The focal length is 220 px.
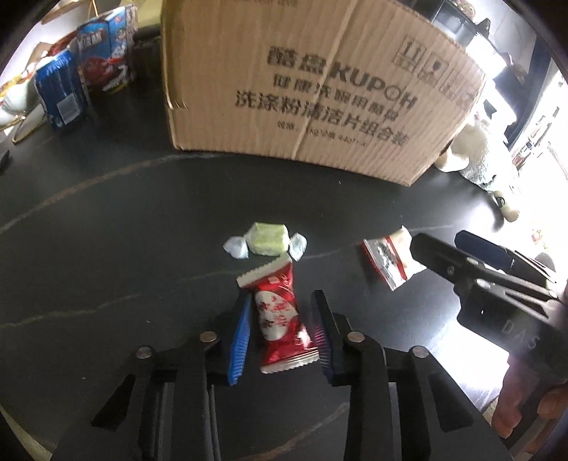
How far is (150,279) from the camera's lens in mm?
117

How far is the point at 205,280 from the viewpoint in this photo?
125 mm

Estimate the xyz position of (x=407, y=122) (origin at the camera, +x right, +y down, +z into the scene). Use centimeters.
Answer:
(9.2, -8.6, 12.3)

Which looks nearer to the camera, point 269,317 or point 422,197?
point 269,317

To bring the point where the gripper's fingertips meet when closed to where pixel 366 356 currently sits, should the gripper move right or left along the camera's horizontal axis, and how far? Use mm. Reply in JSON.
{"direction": "right", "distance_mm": 30}

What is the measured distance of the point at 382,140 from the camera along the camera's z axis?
0.471 ft

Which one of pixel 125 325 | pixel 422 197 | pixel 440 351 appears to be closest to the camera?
pixel 125 325

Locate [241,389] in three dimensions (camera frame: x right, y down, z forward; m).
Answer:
(-0.023, 0.085, 0.103)

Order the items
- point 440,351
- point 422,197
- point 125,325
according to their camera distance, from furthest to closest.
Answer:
1. point 422,197
2. point 440,351
3. point 125,325

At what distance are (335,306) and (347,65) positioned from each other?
15.0cm

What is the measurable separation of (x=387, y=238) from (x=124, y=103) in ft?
1.080

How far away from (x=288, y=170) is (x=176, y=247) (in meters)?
0.105

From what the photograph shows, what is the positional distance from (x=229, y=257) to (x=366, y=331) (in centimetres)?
10.4

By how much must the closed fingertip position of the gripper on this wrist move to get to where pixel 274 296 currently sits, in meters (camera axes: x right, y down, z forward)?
(-0.003, -0.006, -0.018)

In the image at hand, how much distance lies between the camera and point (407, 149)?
14.8cm

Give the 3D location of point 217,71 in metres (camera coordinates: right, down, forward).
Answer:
(-0.037, -0.099, 0.095)

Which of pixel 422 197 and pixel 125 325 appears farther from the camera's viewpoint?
pixel 422 197

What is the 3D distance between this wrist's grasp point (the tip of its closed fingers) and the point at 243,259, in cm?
3.4

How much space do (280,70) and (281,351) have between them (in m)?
0.155

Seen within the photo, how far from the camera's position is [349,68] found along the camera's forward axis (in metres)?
0.092

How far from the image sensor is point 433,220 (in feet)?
0.637

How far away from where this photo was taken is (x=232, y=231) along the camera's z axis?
0.464ft

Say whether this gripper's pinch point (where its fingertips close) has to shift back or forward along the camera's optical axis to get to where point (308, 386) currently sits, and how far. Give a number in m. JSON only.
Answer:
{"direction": "back", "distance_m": 0.020}

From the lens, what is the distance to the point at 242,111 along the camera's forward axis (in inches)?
4.94

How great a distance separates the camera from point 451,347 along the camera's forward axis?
139 mm

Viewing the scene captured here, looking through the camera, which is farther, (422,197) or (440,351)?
(422,197)
